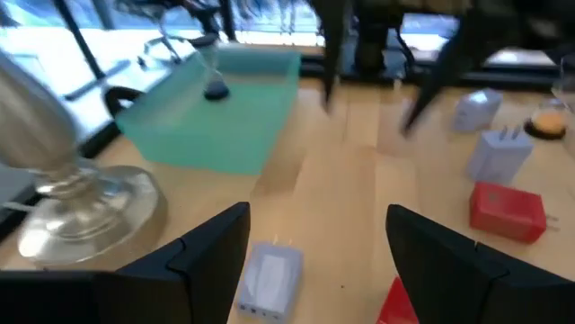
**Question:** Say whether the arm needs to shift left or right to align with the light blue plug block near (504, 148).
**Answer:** right

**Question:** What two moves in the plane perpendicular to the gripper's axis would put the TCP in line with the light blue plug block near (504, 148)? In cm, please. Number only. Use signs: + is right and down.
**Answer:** 21.5, 3.2

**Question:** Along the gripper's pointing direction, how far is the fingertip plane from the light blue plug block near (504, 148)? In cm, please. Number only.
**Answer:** 19.5

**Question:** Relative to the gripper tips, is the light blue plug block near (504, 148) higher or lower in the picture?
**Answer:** higher

